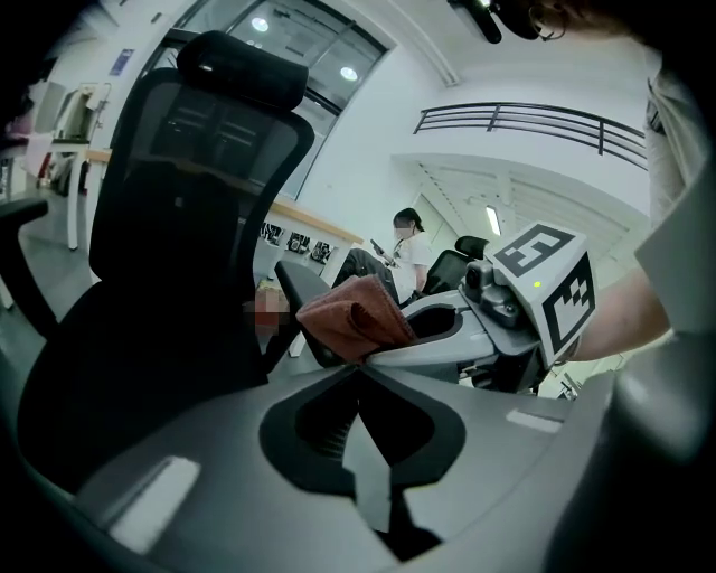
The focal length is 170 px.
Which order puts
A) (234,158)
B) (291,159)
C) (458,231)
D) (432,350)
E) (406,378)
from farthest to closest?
(458,231), (291,159), (234,158), (432,350), (406,378)

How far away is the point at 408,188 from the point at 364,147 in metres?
1.353

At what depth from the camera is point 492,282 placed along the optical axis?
122 mm

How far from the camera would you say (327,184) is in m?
2.559

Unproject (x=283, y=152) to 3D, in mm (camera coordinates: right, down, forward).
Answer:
(-190, -339, 356)

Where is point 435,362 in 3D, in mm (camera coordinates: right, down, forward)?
(55, 55, 107)

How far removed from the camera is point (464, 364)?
0.101 m

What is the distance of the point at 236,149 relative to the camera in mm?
287

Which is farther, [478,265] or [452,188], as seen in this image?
[452,188]

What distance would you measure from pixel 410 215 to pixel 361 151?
2.207 meters

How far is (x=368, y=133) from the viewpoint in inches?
92.57

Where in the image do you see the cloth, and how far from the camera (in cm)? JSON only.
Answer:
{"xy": [355, 319], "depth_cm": 13.6}

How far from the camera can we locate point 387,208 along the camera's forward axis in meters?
3.329

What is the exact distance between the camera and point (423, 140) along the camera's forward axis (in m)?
2.248

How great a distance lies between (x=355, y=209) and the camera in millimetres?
3007

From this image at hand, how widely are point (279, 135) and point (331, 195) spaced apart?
2.623 meters

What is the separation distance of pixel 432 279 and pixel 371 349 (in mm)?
1406

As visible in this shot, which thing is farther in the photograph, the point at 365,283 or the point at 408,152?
the point at 408,152
